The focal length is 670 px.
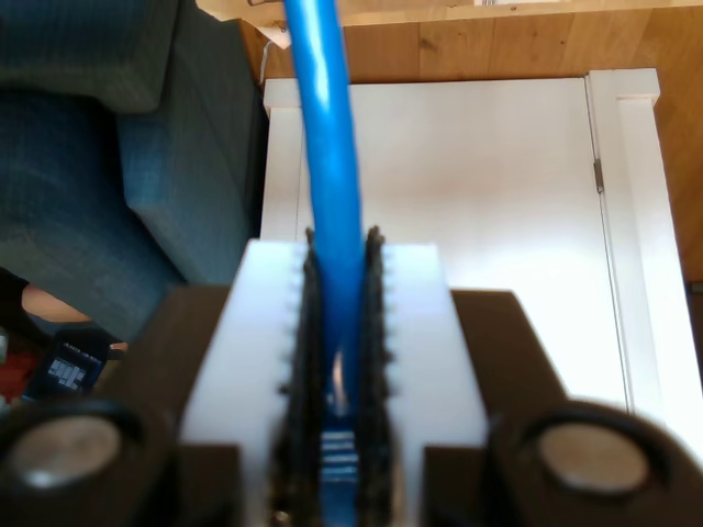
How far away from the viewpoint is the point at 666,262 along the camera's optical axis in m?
1.817

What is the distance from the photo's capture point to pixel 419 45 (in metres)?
1.933

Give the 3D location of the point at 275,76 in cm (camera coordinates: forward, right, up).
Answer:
(202.3, -25.4, 55.7)

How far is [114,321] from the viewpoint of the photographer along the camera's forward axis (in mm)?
1252

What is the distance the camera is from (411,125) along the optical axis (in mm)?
2006

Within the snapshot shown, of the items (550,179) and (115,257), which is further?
(550,179)

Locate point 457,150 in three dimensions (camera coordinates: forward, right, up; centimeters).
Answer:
(196.5, 28.7, 32.3)

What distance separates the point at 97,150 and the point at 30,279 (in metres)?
0.231

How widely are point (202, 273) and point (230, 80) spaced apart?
1.738 ft

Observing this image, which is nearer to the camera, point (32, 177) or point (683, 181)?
point (32, 177)

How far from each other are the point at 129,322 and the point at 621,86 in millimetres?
1529

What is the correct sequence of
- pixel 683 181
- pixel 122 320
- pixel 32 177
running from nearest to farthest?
1. pixel 32 177
2. pixel 122 320
3. pixel 683 181

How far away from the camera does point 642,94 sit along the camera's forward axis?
1954mm

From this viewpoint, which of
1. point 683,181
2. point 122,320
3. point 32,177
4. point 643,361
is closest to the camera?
point 32,177

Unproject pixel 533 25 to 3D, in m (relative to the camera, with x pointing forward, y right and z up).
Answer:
(1.831, 0.472, 0.640)

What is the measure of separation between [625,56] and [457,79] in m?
0.476

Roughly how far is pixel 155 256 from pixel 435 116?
1.067m

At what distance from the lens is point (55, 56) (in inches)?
39.92

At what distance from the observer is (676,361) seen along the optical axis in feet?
5.693

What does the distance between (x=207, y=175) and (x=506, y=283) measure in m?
0.875

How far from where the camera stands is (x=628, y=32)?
182.2 cm

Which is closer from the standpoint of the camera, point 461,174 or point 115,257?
point 115,257

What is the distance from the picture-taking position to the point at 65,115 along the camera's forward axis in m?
1.042
